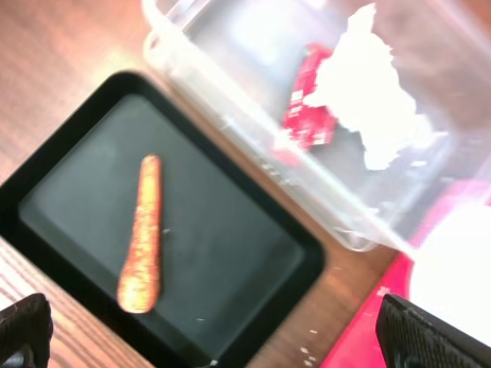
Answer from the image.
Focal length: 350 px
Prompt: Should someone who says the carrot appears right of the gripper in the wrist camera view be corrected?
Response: yes

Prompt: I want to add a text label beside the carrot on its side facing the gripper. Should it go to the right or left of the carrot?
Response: right

